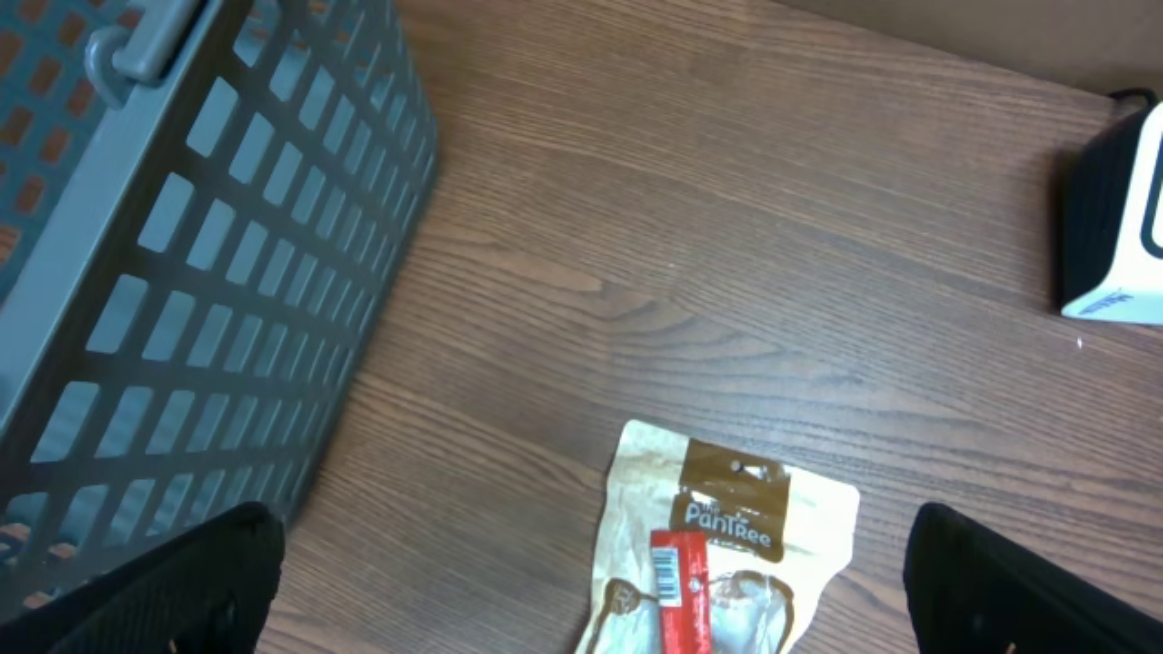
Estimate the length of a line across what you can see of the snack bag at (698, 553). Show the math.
Real size ≈ 14.5 cm
Endpoints: (598, 535), (830, 578)
Apparent size = √((830 - 598)² + (578 - 535)²) = 236 px
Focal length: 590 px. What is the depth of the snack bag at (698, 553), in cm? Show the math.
Depth = focal length × real size / apparent size = 590 × 14.5 / 236 = 36.2 cm
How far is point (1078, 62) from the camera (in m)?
0.404
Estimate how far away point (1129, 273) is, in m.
0.335
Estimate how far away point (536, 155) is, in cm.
44.0
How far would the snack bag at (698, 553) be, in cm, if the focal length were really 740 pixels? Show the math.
Depth = focal length × real size / apparent size = 740 × 14.5 / 236 = 45.5 cm
